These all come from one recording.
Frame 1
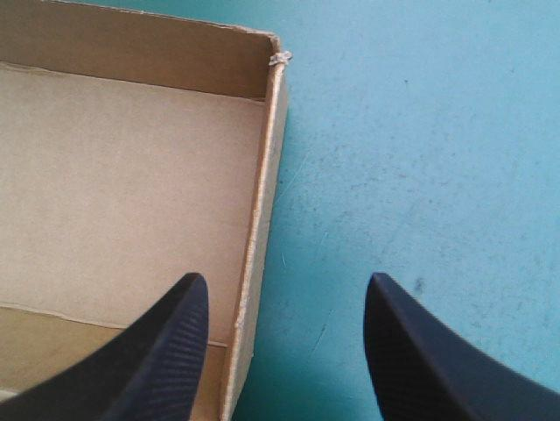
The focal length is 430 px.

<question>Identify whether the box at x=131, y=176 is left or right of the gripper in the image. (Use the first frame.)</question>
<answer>left</answer>
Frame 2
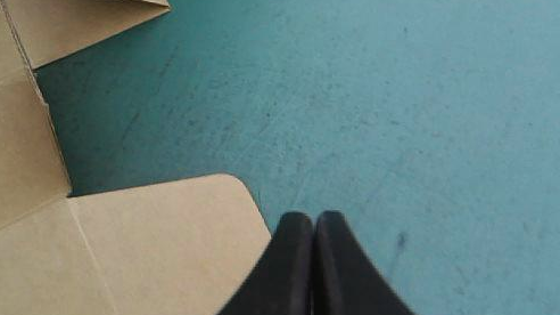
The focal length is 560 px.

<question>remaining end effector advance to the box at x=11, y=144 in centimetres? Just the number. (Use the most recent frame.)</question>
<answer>23.5</answer>
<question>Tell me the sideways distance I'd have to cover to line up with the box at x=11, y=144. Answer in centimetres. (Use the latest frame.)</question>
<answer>left by 19.5</answer>
